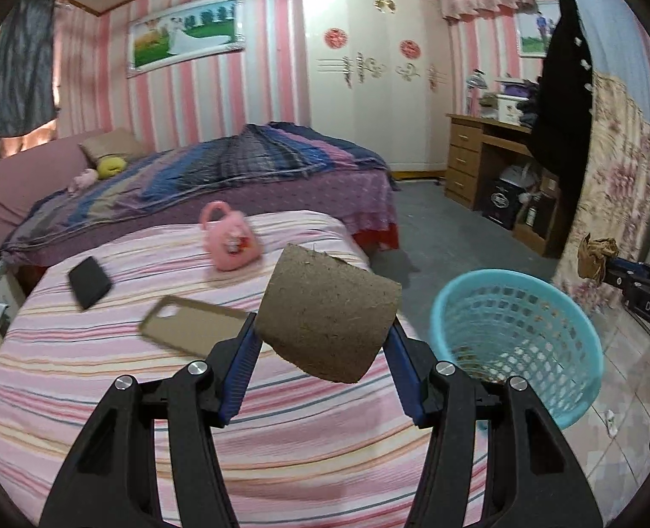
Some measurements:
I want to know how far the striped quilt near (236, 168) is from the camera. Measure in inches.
36 in.
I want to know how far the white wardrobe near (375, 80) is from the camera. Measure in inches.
77 in.
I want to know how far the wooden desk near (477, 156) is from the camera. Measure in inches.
64 in.
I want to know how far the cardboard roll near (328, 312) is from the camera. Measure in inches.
4 in.
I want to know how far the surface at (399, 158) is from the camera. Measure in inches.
95 in.
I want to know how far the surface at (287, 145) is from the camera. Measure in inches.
47 in.
